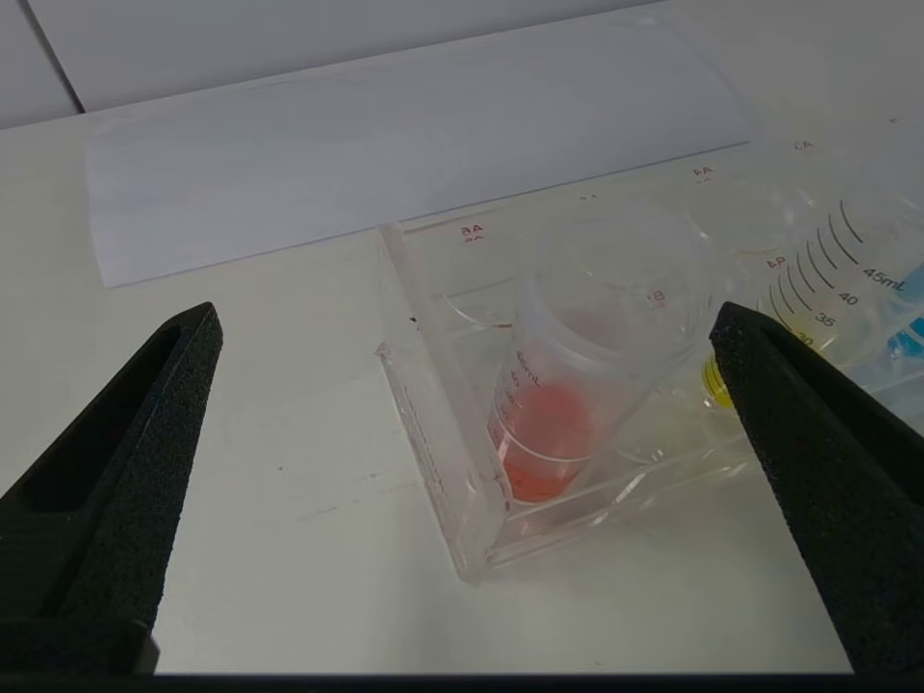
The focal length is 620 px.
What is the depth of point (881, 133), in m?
0.300
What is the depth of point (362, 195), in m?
0.270
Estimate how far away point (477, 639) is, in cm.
18.3
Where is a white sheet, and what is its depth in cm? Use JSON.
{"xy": [384, 164], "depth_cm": 27.9}
